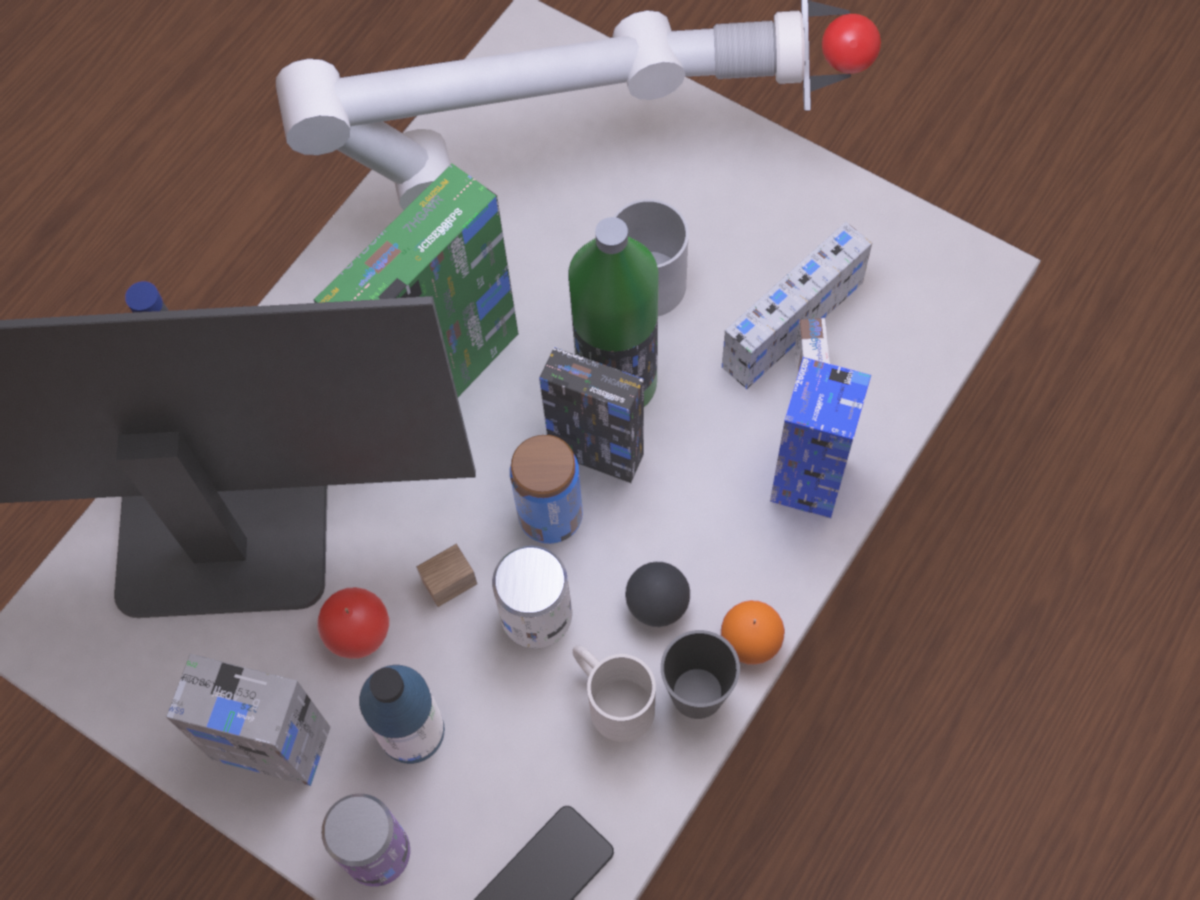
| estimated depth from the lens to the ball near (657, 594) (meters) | 1.6 |
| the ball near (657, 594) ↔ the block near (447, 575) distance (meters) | 0.2 |
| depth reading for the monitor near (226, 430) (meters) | 1.5 |
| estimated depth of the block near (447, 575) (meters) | 1.6 |
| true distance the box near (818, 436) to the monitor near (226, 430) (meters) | 0.6 |
